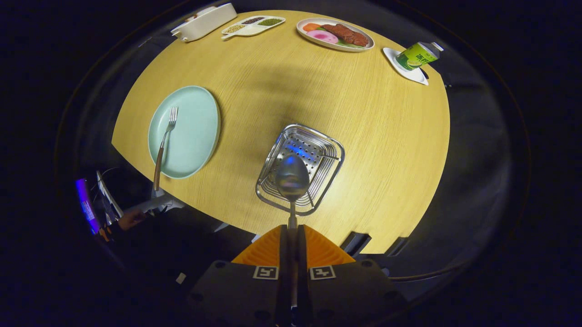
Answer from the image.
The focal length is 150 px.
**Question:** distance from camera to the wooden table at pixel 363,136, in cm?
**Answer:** About 25.2 cm from the camera.

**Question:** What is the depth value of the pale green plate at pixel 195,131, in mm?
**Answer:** Somewhere near 244 mm.

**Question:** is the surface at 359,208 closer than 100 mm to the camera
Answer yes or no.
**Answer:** No

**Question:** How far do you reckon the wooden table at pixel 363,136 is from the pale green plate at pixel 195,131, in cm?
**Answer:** The distance is about 33.0 cm.

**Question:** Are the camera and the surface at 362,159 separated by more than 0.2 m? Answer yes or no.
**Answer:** Yes

